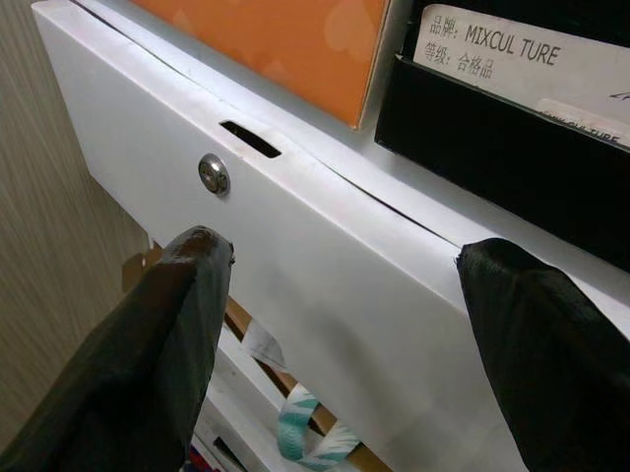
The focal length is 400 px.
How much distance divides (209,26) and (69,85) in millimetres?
170

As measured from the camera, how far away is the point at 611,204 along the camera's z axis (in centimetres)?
9.9

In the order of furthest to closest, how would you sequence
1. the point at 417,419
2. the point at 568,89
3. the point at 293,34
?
1. the point at 417,419
2. the point at 293,34
3. the point at 568,89

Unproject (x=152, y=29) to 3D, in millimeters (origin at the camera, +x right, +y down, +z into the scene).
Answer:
(-90, -113, 221)

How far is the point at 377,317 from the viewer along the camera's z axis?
157 millimetres

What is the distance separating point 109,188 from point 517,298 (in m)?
0.338

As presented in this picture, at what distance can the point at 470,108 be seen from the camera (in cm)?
11.2

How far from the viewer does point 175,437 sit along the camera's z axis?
0.068 m

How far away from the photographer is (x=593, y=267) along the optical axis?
0.376 feet

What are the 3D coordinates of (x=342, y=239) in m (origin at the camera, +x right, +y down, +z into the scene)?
(0.010, 0.002, 0.151)

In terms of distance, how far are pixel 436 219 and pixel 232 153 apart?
0.090 meters

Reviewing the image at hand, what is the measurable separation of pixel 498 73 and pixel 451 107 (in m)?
0.015

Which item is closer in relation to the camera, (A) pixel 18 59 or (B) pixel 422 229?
(B) pixel 422 229

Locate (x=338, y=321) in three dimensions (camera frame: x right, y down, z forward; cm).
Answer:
(1.0, 3.8, 17.8)

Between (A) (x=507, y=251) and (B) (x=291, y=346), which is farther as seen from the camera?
(B) (x=291, y=346)

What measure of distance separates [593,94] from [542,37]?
0.057 feet

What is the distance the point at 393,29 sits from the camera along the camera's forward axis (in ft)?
0.386

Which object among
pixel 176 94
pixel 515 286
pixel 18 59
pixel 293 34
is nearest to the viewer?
pixel 515 286

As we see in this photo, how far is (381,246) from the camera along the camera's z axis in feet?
0.472

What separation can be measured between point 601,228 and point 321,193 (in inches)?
3.64

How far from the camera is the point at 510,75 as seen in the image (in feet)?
0.334

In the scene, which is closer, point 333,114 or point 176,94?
point 333,114

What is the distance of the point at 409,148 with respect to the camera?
130 mm
